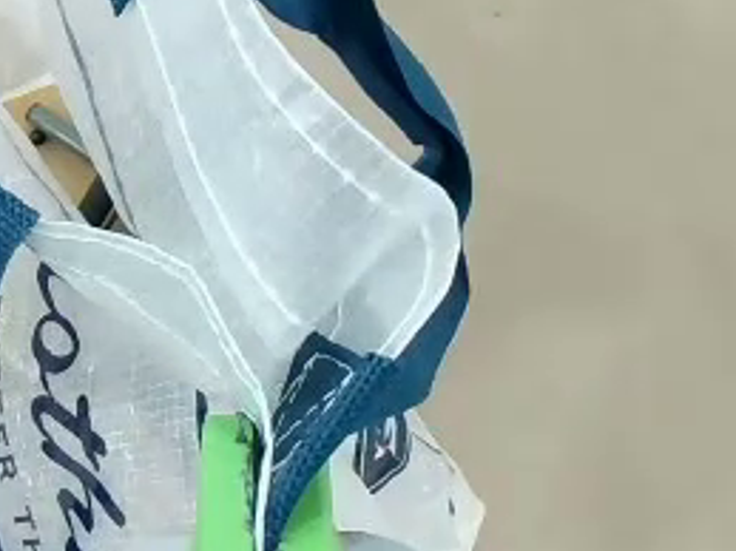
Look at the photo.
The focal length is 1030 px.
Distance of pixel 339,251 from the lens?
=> around 132 mm
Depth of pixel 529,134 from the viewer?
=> around 439 mm
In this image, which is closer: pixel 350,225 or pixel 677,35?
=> pixel 350,225
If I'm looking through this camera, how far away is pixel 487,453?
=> around 419 mm
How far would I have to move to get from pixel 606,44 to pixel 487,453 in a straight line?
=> around 191 mm
